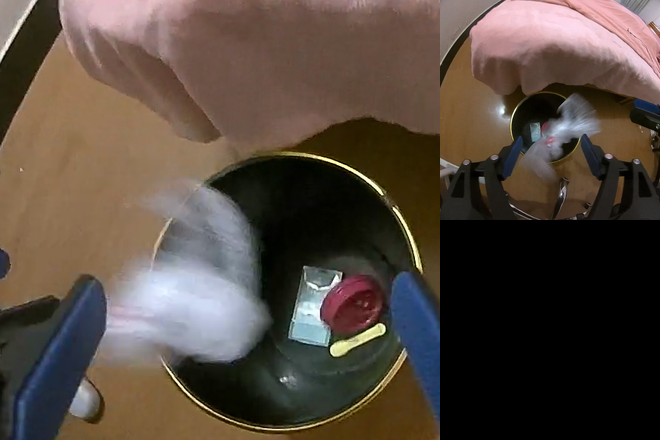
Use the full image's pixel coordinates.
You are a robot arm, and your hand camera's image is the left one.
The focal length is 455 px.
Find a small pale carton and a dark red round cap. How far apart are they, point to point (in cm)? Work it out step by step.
Small pale carton: at (312, 305), depth ≈ 51.5 cm
Dark red round cap: at (356, 305), depth ≈ 49.1 cm
Gap across the image ≈ 4.8 cm
Depth gap = 51.5 − 49.1 = 2.4 cm
Total distance = √(gap across the image² + depth gap²) = √(4.8² + 2.4²) = 5.4 cm
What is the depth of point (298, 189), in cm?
47.0
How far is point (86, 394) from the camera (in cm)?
63.5
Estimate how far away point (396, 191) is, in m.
0.587
